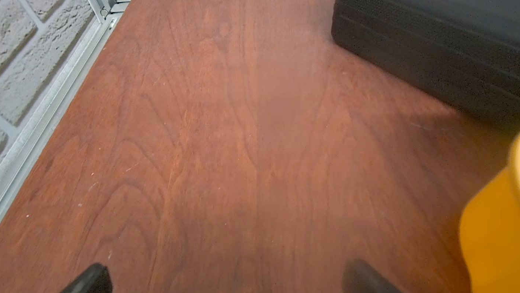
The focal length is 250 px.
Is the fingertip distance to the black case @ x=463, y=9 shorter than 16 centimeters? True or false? false
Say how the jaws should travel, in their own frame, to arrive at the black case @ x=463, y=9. 15.5 centimeters right; 7.9 centimeters up; 11.8 centimeters forward
